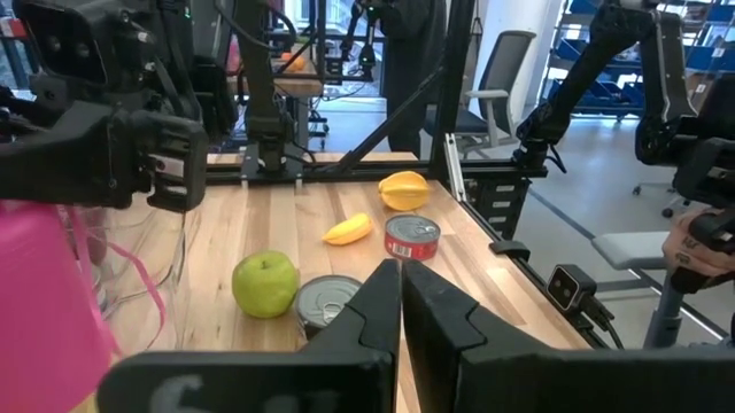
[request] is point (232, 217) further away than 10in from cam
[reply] Yep
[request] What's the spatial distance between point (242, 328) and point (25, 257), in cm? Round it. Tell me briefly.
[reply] Measured point to point, point (242, 328) and point (25, 257) are 25cm apart.
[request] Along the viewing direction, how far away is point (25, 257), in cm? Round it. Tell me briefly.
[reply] Point (25, 257) is at a depth of 19cm.
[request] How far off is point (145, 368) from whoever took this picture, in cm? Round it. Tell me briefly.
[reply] From the lens, point (145, 368) is about 3cm away.
